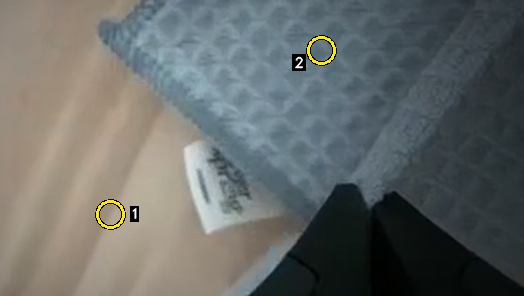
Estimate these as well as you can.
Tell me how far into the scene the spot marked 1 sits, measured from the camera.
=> That's 6.2 inches.
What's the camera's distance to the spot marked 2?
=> It's roughly 5.4 inches from the lens.
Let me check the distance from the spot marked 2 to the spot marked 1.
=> ~2.9 inches
